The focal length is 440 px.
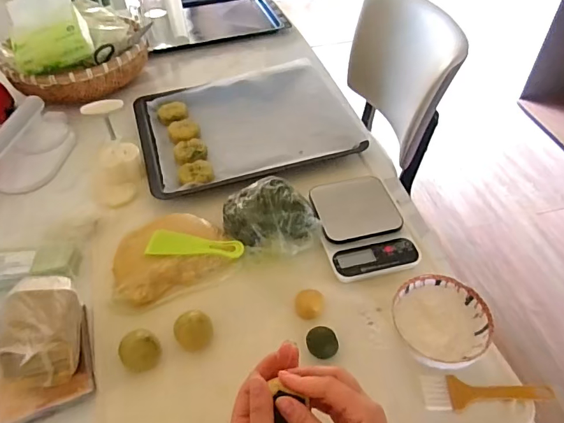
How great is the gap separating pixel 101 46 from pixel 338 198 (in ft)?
1.943

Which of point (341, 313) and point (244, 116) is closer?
point (341, 313)

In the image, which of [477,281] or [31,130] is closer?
[31,130]

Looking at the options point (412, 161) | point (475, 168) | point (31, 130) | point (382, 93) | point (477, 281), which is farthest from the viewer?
point (475, 168)

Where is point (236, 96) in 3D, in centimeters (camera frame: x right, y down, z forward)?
(-9.3, -23.4, 89.4)

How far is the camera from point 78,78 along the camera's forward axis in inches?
34.22

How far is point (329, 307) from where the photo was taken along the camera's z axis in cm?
59.9

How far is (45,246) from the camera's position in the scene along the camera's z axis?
0.651 metres

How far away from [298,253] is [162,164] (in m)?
0.311

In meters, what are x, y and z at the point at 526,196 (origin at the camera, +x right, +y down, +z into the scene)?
(0.974, -0.060, 1.752)

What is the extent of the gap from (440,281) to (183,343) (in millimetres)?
337

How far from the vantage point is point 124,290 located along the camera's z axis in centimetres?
60.1

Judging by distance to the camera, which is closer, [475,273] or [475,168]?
[475,273]

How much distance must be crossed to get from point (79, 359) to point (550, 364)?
128.9 centimetres

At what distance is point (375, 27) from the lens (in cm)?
118.4

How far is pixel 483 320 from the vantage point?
1.751 ft

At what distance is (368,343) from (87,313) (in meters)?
0.379

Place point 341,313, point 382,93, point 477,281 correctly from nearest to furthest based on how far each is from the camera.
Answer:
point 341,313 → point 382,93 → point 477,281

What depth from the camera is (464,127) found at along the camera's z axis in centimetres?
193.7

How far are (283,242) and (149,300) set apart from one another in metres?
0.202

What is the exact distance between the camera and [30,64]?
33.28 inches

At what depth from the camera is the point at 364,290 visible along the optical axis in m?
0.618

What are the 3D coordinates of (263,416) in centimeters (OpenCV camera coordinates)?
(-1.5, 17.2, 36.7)
